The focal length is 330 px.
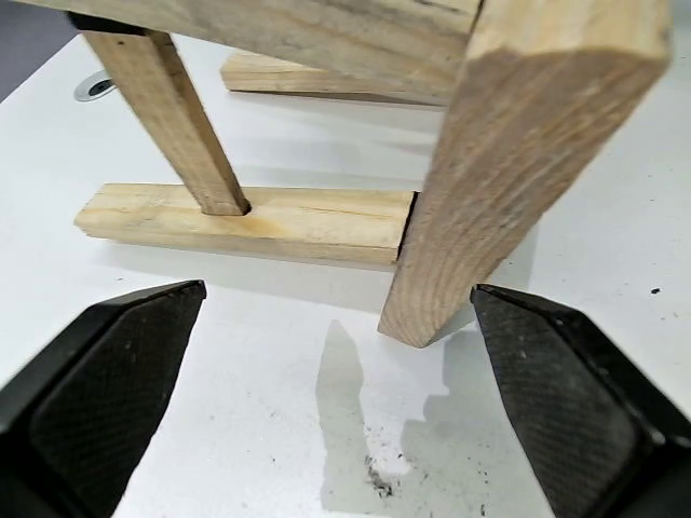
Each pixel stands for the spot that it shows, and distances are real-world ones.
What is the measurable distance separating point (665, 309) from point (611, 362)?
0.464 ft

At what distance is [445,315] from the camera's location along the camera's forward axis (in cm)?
12.7

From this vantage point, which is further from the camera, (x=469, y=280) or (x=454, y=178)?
(x=469, y=280)

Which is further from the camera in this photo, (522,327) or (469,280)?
(469,280)

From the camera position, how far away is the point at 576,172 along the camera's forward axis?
64 mm

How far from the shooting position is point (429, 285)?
0.11 m

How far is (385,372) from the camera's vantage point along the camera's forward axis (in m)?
0.15

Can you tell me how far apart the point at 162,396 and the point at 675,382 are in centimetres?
19.4

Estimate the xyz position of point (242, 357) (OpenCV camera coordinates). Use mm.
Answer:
(-53, 42, 168)

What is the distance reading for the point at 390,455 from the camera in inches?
5.44

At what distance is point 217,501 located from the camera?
138 mm

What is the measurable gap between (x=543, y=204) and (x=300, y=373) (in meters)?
0.13

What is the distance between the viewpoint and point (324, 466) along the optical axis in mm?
139

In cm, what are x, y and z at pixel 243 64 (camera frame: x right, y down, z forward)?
(-8.9, -18.6, 28.6)

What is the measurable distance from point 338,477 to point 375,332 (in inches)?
2.55

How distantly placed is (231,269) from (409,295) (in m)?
0.12

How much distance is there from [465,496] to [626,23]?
0.484 ft

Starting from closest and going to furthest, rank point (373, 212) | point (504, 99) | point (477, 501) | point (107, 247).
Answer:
point (504, 99)
point (477, 501)
point (373, 212)
point (107, 247)

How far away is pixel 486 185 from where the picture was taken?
0.239ft

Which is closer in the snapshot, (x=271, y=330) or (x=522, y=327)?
(x=522, y=327)

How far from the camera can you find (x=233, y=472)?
0.467 feet

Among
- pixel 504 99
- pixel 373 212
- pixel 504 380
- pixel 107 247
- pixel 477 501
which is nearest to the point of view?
pixel 504 99

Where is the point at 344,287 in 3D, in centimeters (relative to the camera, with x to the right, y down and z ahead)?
(-0.1, 0.6, 17.9)
